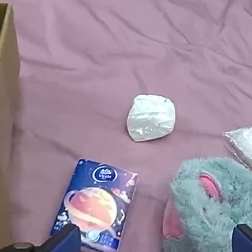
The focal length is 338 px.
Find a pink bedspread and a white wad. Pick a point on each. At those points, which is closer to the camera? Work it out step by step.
Pink bedspread: pixel (116, 39), depth ≈ 37.6 cm
White wad: pixel (151, 118), depth ≈ 30.6 cm
Comparison: 30.6 < 37.6
Answer: white wad
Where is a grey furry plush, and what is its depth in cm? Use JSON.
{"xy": [213, 210], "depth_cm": 22.7}
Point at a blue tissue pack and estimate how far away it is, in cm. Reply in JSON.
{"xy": [95, 206], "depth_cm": 24.9}
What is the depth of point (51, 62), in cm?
33.0
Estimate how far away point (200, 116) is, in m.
0.35
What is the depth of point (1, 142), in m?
0.21
